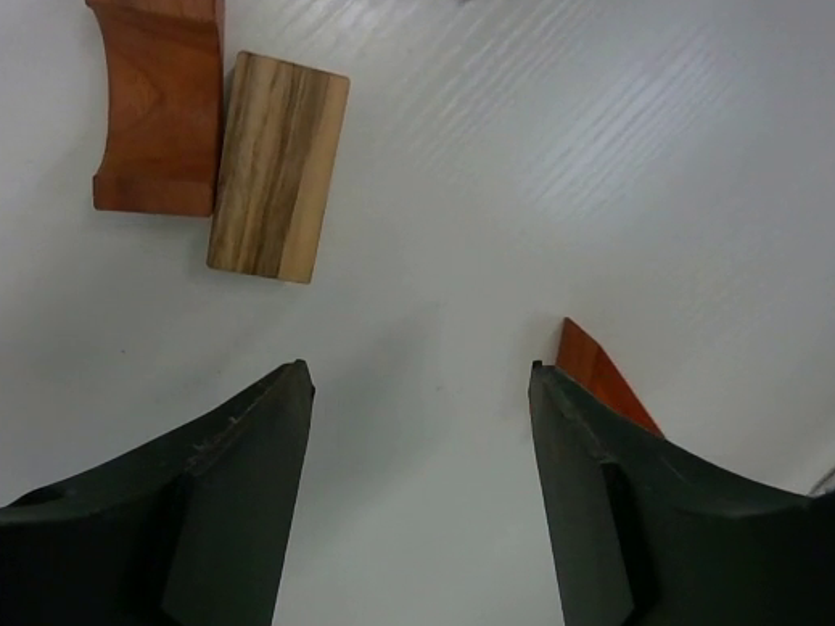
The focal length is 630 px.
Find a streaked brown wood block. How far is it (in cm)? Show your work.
Location: (287, 107)
Endpoints: (253, 274), (294, 65)
Size in the image = sqrt((294 - 253)**2 + (274 - 65)**2) = 213 px
Actual size ~ 5.8 cm
Depth = focal length * actual size / size in the image = 630 * 5.8 / 213 = 17.2 cm
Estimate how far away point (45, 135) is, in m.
0.179
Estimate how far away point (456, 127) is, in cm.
20.7
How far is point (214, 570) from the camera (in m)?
0.089
